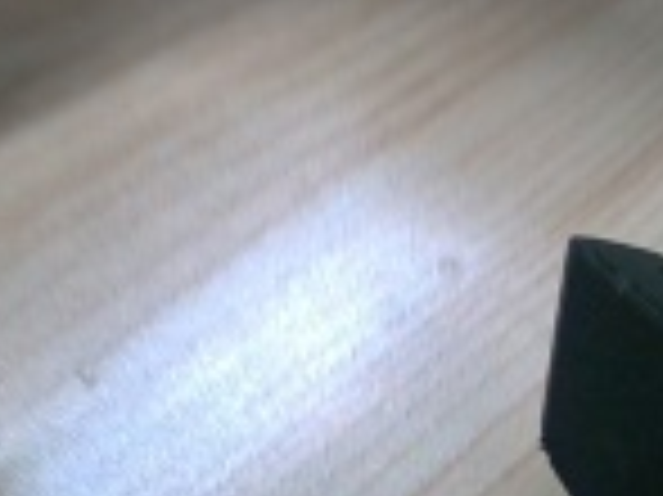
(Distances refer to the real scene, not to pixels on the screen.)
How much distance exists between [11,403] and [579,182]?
9.6 centimetres

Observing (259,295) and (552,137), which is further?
(552,137)

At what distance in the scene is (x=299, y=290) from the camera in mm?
141

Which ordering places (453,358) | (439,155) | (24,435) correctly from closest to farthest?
(24,435), (453,358), (439,155)

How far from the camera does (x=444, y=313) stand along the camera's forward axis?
0.473 feet

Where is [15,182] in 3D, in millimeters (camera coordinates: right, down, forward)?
(-47, -10, 142)

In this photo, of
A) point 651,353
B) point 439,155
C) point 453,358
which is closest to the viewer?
point 651,353

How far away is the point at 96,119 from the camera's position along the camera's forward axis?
5.96 inches

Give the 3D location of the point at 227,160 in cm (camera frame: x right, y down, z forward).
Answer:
(-1.6, -1.3, 15.2)

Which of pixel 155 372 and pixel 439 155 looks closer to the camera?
pixel 155 372

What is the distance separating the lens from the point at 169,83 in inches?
6.25

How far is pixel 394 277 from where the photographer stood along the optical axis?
0.146 m

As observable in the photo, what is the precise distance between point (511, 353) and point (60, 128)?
7.5 centimetres

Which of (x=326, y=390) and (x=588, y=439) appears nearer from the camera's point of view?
(x=588, y=439)

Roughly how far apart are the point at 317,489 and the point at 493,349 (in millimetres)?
34

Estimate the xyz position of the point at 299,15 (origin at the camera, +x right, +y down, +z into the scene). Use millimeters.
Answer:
(-6, -40, 174)

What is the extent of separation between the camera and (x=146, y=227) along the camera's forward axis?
14.2 cm

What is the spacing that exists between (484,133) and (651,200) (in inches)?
1.12

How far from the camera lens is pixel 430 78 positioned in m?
0.171

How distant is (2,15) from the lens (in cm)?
16.0

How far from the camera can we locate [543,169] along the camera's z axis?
164mm

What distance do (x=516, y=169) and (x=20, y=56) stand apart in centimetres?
8.2

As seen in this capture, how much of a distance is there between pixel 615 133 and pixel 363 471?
0.257ft
